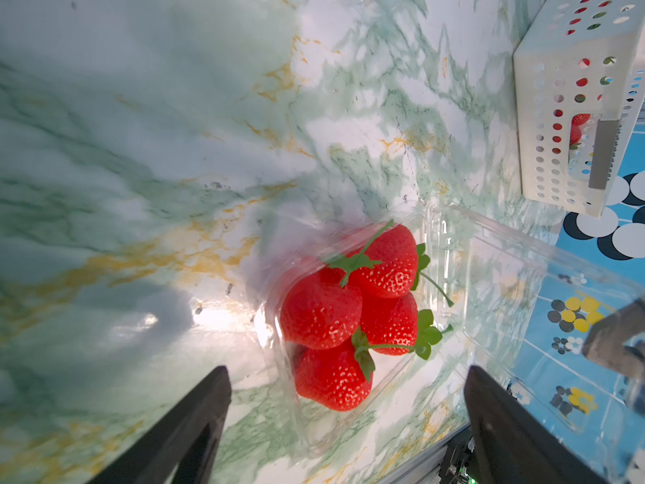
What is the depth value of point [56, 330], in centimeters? 9.1 cm
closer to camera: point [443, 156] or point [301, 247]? Point [301, 247]
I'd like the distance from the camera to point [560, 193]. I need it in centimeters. 29.5 cm
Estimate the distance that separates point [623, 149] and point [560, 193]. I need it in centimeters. 11.1 cm
